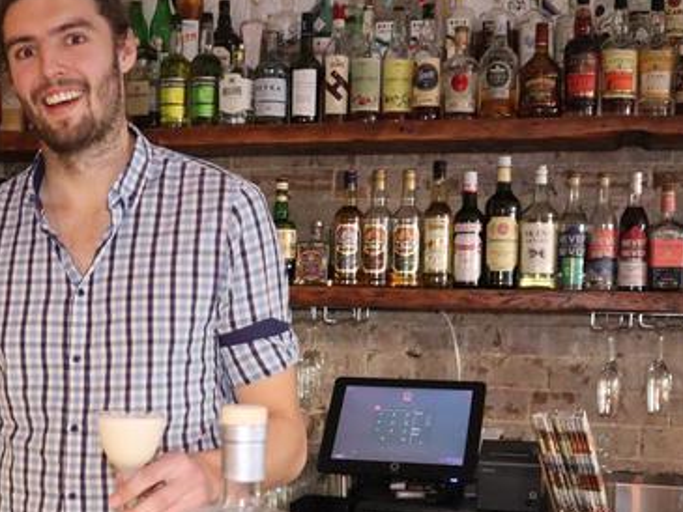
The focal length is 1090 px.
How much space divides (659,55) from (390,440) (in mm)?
1140

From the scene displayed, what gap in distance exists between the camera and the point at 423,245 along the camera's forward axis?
9.49 ft

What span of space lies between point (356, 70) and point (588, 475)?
1.20m

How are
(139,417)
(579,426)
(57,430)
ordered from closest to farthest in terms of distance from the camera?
(139,417)
(57,430)
(579,426)

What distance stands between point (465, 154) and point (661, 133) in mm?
644

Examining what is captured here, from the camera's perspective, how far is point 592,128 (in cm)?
262

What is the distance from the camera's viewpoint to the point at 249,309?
166cm

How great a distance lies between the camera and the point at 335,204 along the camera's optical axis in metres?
3.25

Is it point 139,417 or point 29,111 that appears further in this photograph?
point 29,111

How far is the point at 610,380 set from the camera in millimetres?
2863

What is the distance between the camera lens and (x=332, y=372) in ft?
10.6

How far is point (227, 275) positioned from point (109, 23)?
448 millimetres

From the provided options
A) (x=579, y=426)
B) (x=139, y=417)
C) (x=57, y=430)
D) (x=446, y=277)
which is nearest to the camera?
(x=139, y=417)

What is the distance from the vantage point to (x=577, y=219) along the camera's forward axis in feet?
9.25

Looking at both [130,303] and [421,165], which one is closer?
[130,303]

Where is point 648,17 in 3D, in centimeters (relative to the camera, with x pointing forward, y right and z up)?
(282, 79, 62)

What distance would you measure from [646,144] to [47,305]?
169cm

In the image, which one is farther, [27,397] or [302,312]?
[302,312]

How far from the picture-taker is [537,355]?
3.04 metres

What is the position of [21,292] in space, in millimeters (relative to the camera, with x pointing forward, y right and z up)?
(1743, -497, -58)

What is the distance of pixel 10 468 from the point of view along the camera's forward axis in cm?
171

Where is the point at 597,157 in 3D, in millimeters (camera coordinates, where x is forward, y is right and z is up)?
(2974, 701, 269)

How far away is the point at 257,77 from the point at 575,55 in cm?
86
